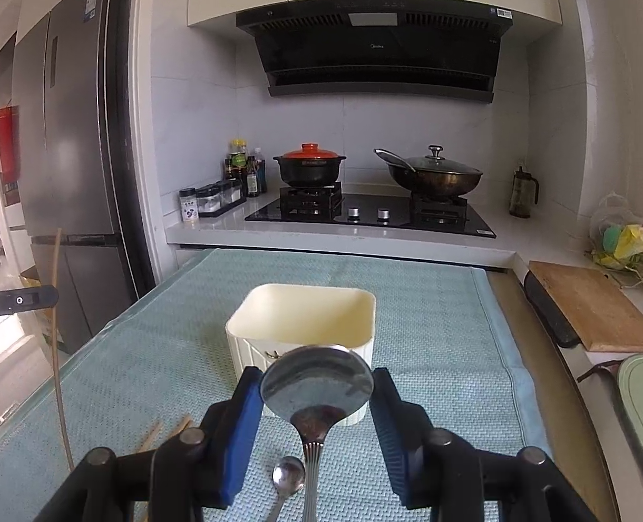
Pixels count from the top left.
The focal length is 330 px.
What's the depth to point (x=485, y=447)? Close to 304 mm.
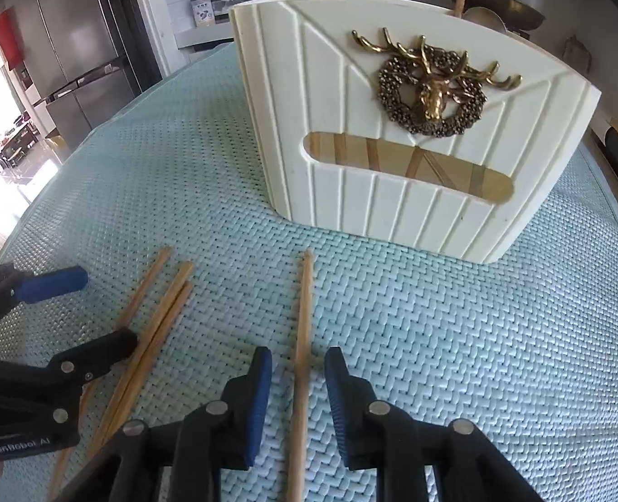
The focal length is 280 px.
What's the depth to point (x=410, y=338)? Close to 126 mm.
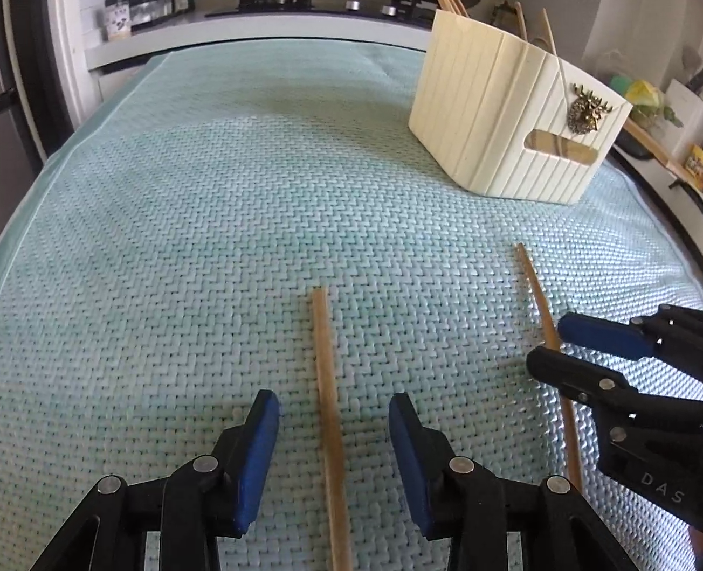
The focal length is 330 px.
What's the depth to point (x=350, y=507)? Close to 101 mm.
